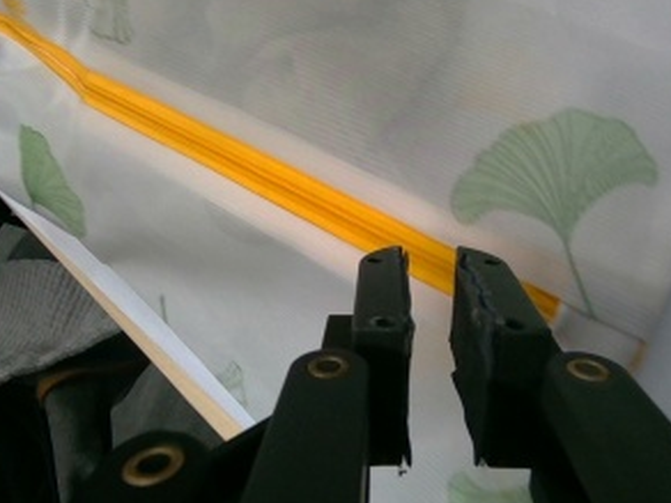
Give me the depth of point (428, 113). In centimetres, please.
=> around 15.0 cm
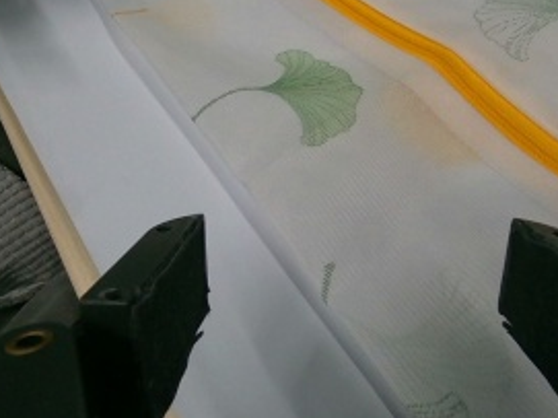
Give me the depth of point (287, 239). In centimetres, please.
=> around 13.2 cm
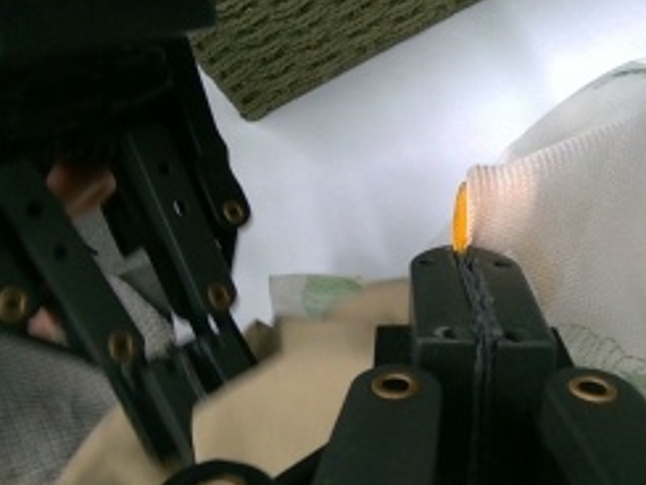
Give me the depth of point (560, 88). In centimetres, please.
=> around 28.1 cm
